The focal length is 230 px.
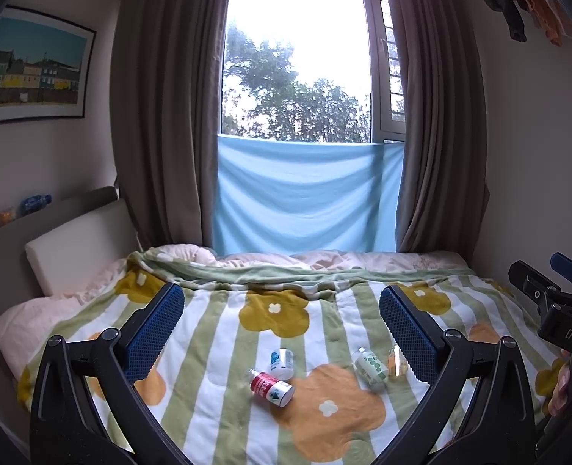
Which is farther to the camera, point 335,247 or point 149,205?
point 335,247

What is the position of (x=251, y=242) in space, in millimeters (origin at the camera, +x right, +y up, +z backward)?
(-203, -59, -1356)

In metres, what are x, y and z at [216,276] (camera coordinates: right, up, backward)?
(-0.281, -0.181, -0.910)

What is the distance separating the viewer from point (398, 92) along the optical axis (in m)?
1.040

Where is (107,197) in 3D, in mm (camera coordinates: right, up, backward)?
(-931, 172, -949)

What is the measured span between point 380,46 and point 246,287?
145.3 centimetres

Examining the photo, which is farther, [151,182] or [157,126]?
[151,182]

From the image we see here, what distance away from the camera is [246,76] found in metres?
1.095

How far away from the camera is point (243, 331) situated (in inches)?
28.13

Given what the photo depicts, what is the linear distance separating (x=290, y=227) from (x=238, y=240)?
310 millimetres

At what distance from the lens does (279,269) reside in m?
0.971

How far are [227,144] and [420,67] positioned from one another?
1.114m

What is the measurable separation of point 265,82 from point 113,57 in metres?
0.978

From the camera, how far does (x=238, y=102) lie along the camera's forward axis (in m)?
1.153

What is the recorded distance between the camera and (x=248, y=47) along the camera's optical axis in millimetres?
1022

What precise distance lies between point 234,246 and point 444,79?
5.014 feet

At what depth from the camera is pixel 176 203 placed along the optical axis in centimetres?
110.5

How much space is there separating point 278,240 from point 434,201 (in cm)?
94.0

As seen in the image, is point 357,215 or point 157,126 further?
point 357,215

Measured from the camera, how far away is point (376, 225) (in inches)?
54.57

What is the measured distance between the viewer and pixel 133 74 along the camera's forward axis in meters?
0.864
